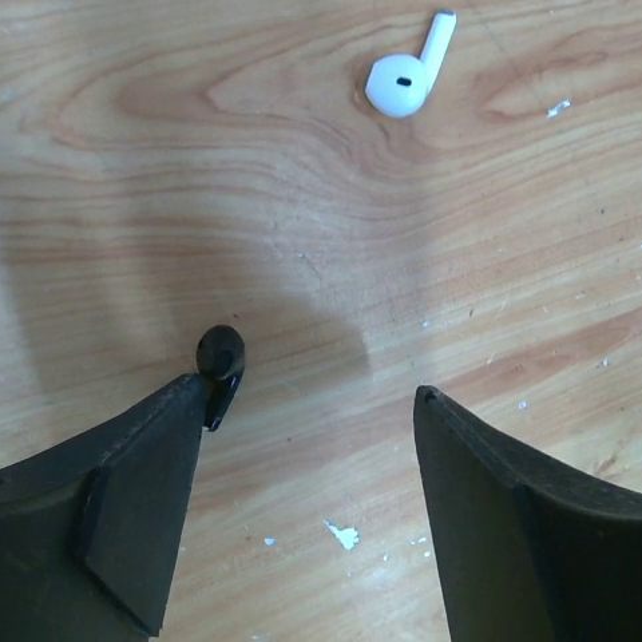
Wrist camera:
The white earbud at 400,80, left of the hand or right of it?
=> Right.
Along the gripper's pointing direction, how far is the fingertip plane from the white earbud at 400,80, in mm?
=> 56mm.
